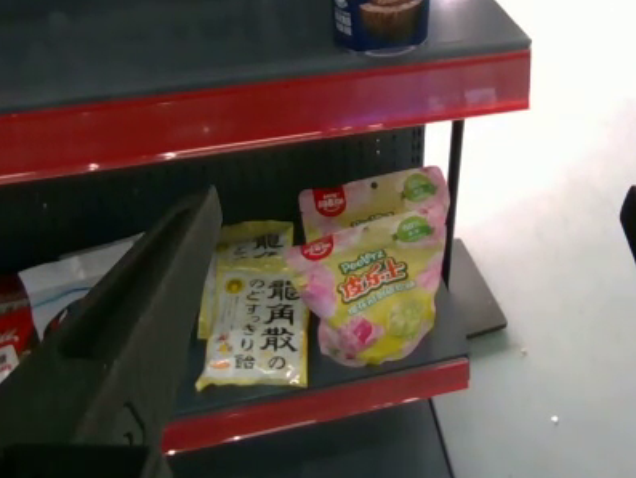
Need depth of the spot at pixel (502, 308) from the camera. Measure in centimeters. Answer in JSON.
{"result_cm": 137.4}

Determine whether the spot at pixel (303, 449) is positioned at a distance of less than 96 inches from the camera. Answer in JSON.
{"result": true}

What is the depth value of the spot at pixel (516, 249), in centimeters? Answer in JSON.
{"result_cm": 150.8}

